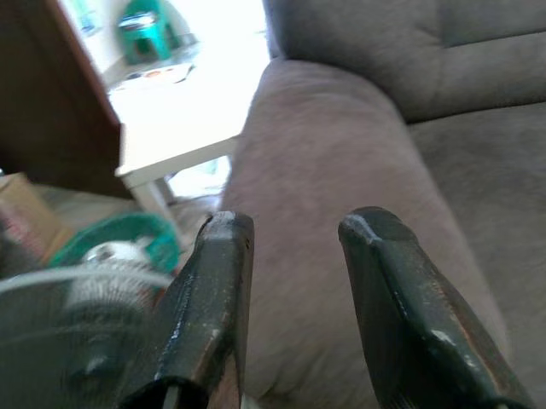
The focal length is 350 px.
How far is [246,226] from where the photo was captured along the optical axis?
0.304ft

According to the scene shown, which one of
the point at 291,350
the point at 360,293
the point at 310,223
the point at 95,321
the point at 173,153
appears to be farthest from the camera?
the point at 173,153

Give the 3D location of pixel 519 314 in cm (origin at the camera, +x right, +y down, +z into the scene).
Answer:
(26.3, 12.1, 36.3)

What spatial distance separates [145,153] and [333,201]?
0.726 m

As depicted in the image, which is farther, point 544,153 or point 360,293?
point 544,153

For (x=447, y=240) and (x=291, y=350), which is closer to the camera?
(x=291, y=350)

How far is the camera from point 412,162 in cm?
45.0

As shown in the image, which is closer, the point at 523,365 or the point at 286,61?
the point at 523,365

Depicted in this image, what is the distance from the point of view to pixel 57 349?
15.75 inches

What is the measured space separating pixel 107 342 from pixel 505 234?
1.697 ft

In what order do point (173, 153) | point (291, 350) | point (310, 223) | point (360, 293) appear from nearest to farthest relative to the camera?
point (360, 293) < point (291, 350) < point (310, 223) < point (173, 153)

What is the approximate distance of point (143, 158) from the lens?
0.910 metres

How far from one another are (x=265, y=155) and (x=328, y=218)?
0.459 feet

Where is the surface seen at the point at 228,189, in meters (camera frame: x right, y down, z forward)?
(-0.053, -0.015, 0.410)

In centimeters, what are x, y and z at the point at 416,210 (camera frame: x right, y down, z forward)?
(14.8, 0.8, 35.4)

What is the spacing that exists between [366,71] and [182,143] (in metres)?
0.514

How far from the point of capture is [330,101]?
1.727 ft

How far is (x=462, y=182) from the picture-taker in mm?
505

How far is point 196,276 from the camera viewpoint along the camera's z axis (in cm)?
6.4

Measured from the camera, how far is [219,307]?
0.190 ft

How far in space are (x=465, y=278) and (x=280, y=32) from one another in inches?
21.79

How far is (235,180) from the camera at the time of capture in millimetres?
414

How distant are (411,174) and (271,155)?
0.170m
